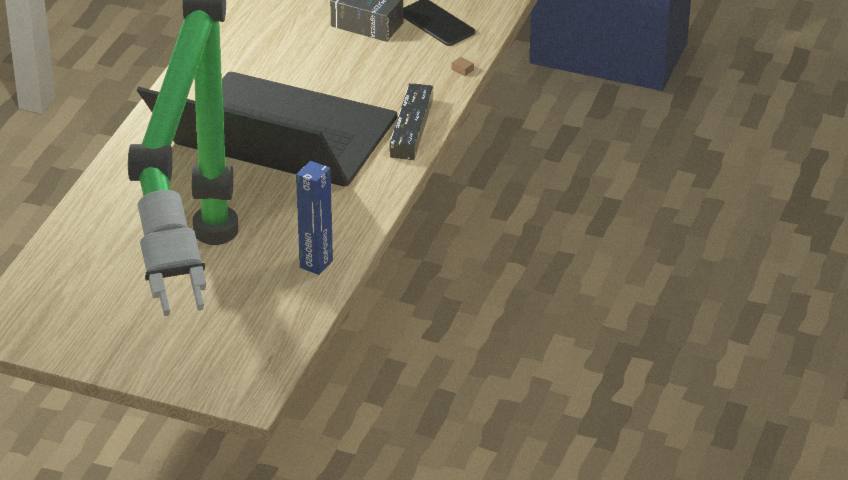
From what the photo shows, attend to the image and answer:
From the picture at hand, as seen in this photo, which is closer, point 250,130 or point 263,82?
point 250,130

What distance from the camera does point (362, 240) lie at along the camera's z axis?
4341 mm

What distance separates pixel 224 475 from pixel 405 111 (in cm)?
85.6

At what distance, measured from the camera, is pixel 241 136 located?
440.1 centimetres

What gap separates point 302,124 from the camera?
15.065 ft

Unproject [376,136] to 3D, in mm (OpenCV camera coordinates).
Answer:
(-89, -193, 4564)

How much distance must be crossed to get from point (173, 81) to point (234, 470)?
1.11 metres

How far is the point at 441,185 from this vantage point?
18.493ft

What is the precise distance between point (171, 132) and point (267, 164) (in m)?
0.46

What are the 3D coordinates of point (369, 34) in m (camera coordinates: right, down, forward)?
(-0.108, -0.407, 4.838)

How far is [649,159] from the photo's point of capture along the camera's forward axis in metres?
5.72

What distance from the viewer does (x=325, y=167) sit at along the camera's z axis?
416.7cm

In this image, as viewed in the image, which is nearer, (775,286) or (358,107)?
(358,107)

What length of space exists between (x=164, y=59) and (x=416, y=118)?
5.272ft

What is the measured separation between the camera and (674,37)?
591.6 centimetres

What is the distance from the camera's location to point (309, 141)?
14.114 feet

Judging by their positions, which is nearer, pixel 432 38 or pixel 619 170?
pixel 432 38
